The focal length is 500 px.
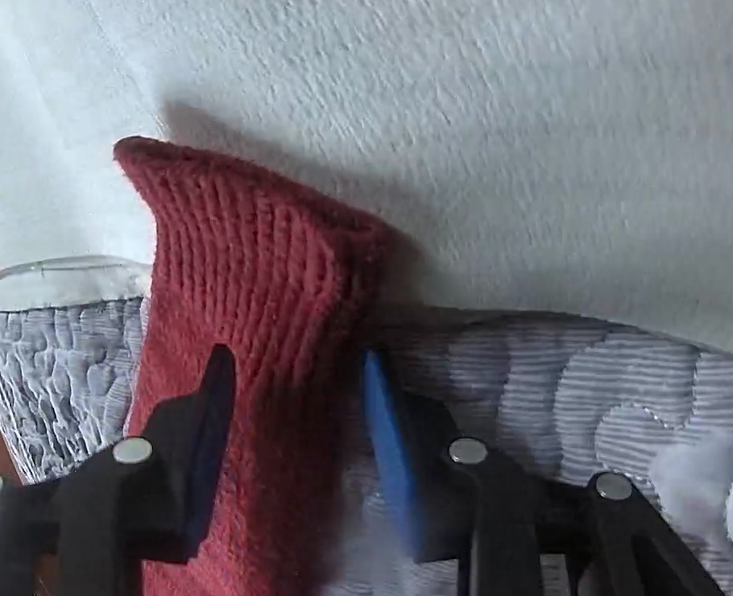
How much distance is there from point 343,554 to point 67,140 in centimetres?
18.1

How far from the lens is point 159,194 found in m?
0.119

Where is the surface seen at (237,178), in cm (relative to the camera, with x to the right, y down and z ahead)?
(-2.9, -2.7, 10.6)

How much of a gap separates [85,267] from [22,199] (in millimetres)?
62

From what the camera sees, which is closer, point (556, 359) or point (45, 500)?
point (45, 500)

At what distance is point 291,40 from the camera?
0.082 metres

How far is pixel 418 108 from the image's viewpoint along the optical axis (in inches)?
3.13

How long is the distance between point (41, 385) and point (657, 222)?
337 millimetres

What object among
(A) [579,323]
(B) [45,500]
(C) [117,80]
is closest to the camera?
(B) [45,500]

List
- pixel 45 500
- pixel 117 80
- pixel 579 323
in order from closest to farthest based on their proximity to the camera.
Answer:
pixel 45 500, pixel 579 323, pixel 117 80

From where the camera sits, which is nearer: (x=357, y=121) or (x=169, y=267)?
(x=357, y=121)

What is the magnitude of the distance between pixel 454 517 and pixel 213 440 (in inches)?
1.87

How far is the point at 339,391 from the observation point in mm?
125

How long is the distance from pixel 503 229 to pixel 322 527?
10.4 centimetres

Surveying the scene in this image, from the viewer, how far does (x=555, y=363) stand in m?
0.097

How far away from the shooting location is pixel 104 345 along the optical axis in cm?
22.9

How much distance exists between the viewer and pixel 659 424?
8.0 cm

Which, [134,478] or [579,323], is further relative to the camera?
[579,323]

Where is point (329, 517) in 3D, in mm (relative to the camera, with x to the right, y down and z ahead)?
(-9, 66, 137)

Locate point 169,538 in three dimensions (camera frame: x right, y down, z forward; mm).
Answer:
(-30, 39, 68)

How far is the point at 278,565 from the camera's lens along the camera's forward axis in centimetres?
13.6

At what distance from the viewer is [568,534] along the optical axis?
7.2cm

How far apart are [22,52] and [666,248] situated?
0.222 metres
